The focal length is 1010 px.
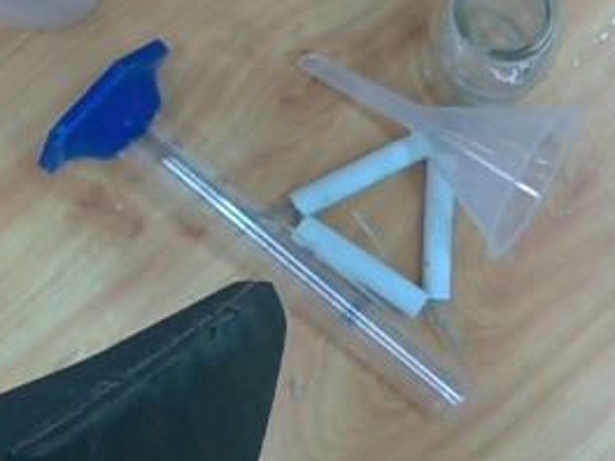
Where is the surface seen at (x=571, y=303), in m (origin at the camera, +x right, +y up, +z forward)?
(0.103, -0.029, 0.385)

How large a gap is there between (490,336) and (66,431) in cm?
30.4

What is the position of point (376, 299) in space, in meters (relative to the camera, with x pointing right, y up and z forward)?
(0.027, -0.025, 0.380)

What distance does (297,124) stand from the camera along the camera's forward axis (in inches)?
15.48

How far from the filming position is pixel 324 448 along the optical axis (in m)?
0.390

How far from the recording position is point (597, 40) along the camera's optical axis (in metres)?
0.386

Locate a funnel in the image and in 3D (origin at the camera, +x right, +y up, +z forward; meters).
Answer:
(462, 145), at (0.059, 0.032, 0.382)

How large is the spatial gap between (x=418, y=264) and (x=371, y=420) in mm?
61

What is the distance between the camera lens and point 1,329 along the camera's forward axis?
1.309 feet

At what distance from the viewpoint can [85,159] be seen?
0.398 meters

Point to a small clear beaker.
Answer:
(497, 29)

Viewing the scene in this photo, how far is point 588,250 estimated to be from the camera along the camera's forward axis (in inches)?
15.16

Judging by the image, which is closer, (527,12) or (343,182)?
(527,12)

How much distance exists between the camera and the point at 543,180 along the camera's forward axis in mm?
385

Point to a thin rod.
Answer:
(290, 261)

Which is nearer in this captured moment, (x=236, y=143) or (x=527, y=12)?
(x=527, y=12)

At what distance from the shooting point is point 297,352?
39.2 centimetres

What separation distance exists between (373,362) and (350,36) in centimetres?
12.4

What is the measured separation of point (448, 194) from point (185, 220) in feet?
0.319
